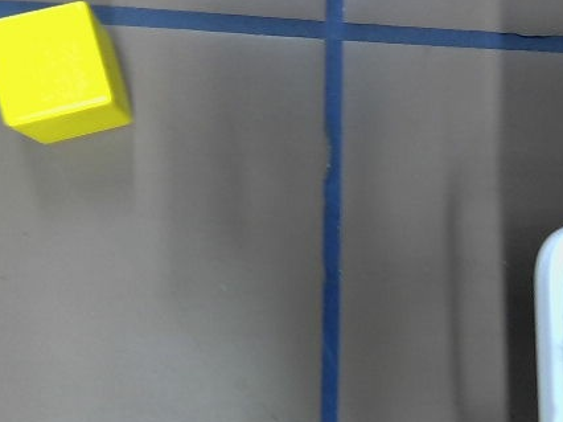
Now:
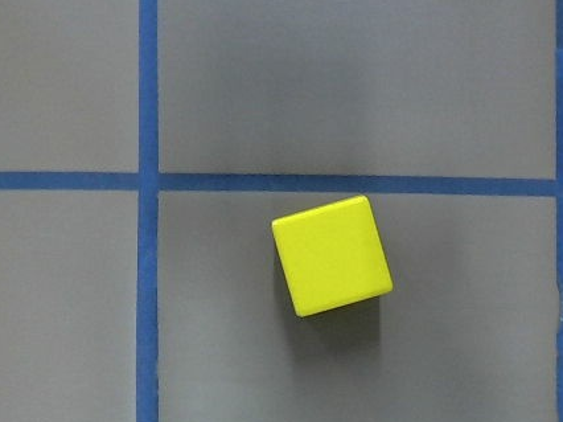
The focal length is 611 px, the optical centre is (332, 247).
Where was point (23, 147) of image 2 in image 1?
out of view
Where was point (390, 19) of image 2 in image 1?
out of view
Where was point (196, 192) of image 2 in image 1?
out of view
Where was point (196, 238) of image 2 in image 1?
out of view
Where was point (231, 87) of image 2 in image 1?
out of view
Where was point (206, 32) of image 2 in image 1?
out of view
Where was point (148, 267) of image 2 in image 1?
out of view
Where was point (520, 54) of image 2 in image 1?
out of view
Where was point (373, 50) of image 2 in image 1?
out of view
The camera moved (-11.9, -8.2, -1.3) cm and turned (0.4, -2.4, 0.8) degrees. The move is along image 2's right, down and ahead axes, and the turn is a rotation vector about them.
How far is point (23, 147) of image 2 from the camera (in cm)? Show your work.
In image 1: out of view, so can't triangulate
Depth ≈ 32.8 cm
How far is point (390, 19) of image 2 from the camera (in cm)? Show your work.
In image 1: out of view, so can't triangulate
Depth ≈ 34.4 cm
